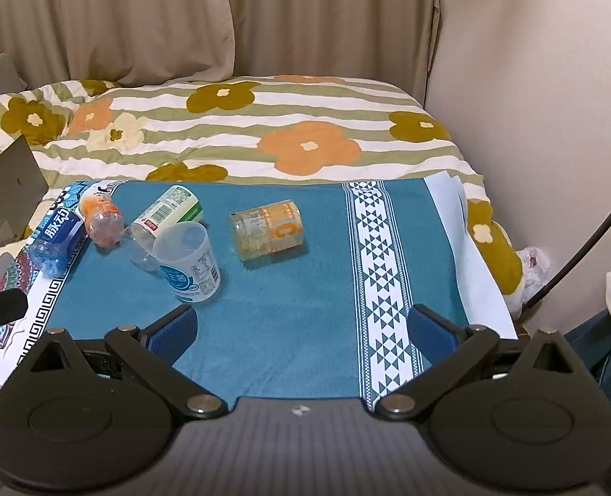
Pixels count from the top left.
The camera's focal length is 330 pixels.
**Estimate how far from the lens the spot at pixel <248, 17> is.**
It's 115.6 cm away.

**Compared with the spot at pixel <536, 274>, is the spot at pixel <435, 18> closer to the camera?**
nope

**How far is the spot at pixel <248, 17> away from the spot at pixel <448, 22>?**
About 85.4 cm.

**distance camera the spot at pixel <540, 51>**
That's 59.6 cm.

**depth from camera for the spot at pixel <448, 22>**
It's 101.6 cm away.

**Okay, the spot at pixel <338, 120> versus the spot at pixel <259, 156>: which one's closer to the camera?**
Pretty sure it's the spot at pixel <259, 156>.

**How far would I have to move to get from the spot at pixel <338, 120> to the spot at pixel <540, 51> in a straight line?**
~69.3 cm

